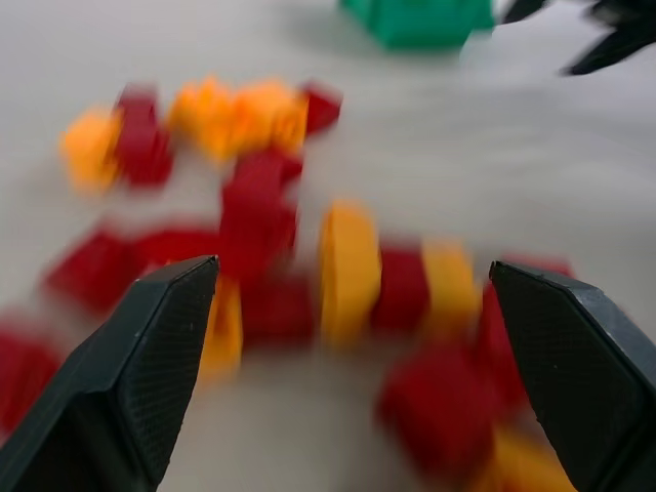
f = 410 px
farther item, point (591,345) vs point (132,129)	point (132,129)
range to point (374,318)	17 cm
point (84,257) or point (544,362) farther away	point (84,257)
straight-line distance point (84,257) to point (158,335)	12 cm
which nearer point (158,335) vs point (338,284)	point (158,335)
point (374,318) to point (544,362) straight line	9 cm
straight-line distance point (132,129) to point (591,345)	22 cm
